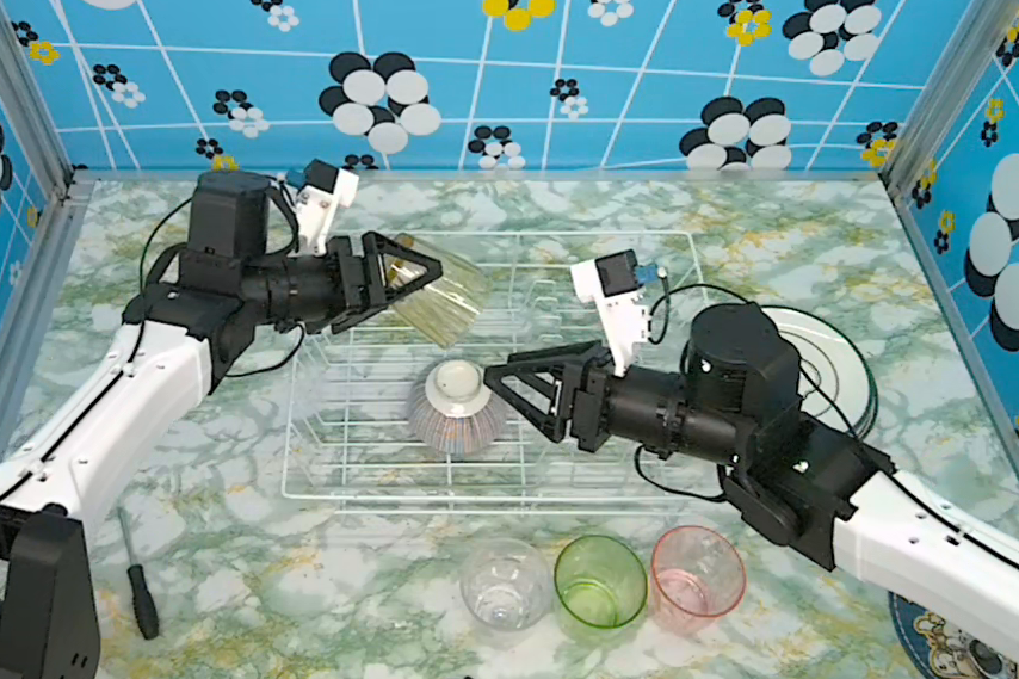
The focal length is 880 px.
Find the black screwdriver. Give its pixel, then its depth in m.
(140, 594), 0.856 m
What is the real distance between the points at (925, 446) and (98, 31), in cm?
108.0
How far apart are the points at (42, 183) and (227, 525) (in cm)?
60.5
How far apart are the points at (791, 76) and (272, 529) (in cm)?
83.6
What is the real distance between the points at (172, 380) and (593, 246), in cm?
70.3
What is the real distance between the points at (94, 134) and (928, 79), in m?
1.11
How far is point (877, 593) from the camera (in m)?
0.86
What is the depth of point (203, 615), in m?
0.86
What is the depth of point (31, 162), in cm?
121.0
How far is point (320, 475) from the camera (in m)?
0.94
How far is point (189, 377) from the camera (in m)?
0.59
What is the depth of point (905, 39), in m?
1.09
